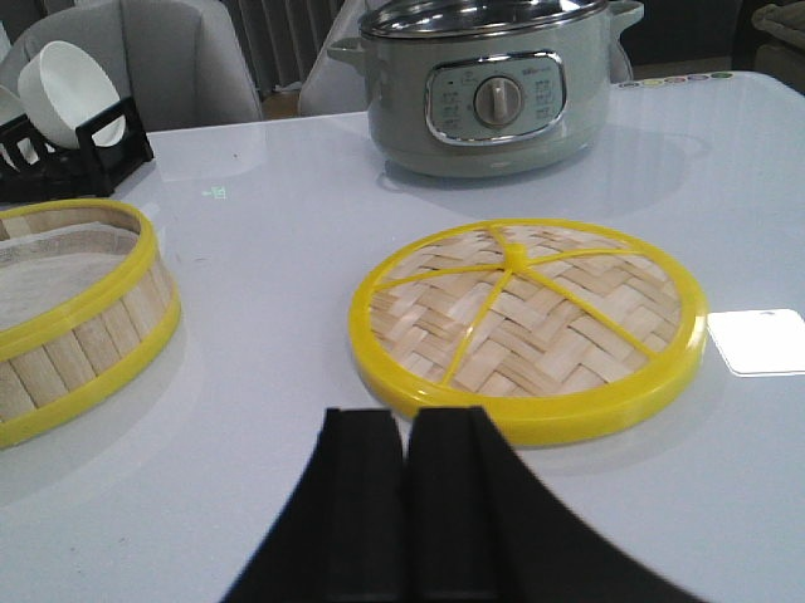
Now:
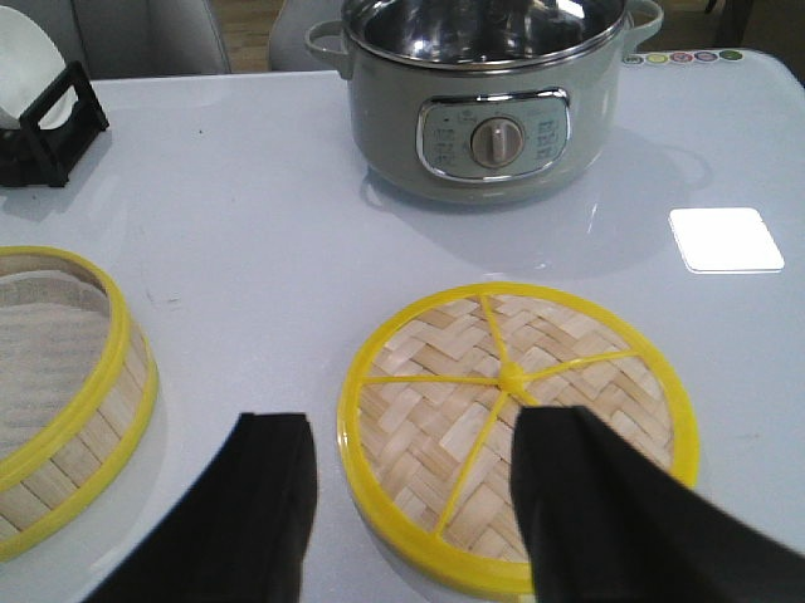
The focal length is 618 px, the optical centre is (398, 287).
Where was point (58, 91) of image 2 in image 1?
[112, 115]
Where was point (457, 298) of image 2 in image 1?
[467, 230]
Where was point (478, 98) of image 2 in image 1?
[479, 60]
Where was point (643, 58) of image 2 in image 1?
[639, 83]
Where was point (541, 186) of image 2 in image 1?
[545, 153]
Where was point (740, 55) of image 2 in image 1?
[730, 75]
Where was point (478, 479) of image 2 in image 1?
[484, 336]
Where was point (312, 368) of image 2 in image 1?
[327, 297]
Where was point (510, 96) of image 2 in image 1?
[507, 56]
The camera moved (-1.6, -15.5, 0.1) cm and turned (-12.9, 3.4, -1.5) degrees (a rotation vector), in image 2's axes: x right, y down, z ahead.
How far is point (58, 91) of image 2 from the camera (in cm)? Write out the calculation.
Same point in image 1: (112, 115)
Lens distortion: small
Without the rotation = (112, 115) rotated by (12.9, -3.4, 1.5) degrees = (42, -66)
Disparity in y = -66 − 91 = -157 px
Pixels from centre = -66 − 287 = -353 px
Depth = (focal length × move down − pixels from centre × move ahead) / disparity = (618 × (-15.5) − (-353) × 0.1) / (-157) = (-9579 − (-35.3)) / (-157) = -9543.7 / (-157) = 60.8 cm
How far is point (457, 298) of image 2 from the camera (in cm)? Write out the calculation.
Same point in image 1: (467, 230)
Lens distortion: small
Without the rotation = (467, 230) rotated by (12.9, -3.4, 1.5) degrees = (436, 86)
Disparity in y = 86 − 298 = -212 px
Pixels from centre = 86 − 287 = -201 px
Depth = (focal length × move down − pixels from centre × move ahead) / disparity = (618 × (-15.5) − (-201) × 0.1) / (-212) = (-9579 − (-20.1)) / (-212) = -9558.9 / (-212) = 45.1 cm
